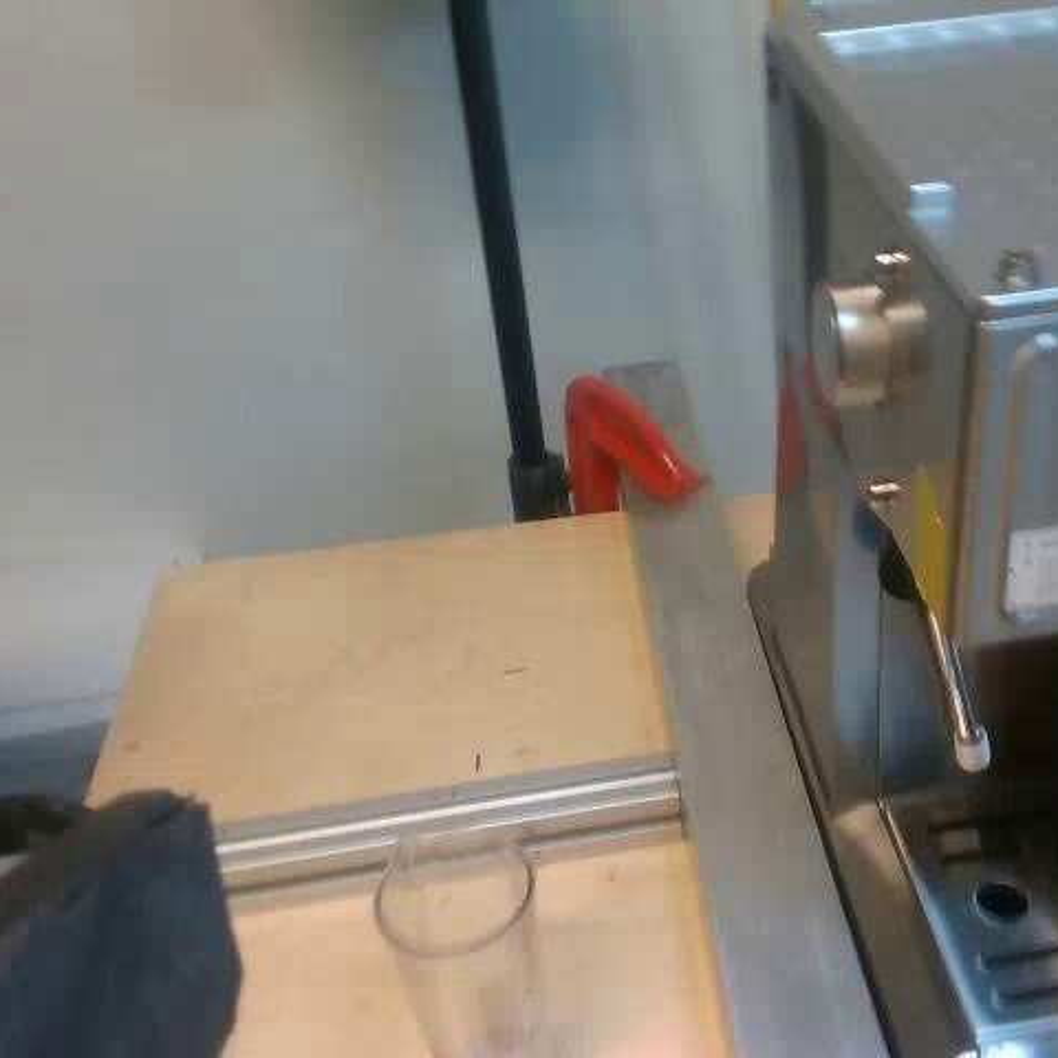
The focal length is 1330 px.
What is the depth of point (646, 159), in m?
1.212
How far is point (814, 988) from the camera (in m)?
0.464
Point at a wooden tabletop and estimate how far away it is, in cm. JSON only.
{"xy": [375, 664], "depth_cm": 70.7}
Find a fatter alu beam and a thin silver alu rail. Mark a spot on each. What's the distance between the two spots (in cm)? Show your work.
Fatter alu beam: at (695, 640), depth ~ 62.8 cm
Thin silver alu rail: at (576, 801), depth ~ 58.4 cm
Difference in the image plane ~ 8.6 cm
Depth difference = 62.8 - 58.4 = 4.4 cm
Total distance = sqrt(difference in the image plane**2 + depth difference**2) = sqrt(8.6**2 + 4.4**2) = 9.7 cm
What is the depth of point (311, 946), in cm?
55.8
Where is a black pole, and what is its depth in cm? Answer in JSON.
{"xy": [494, 243], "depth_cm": 95.2}
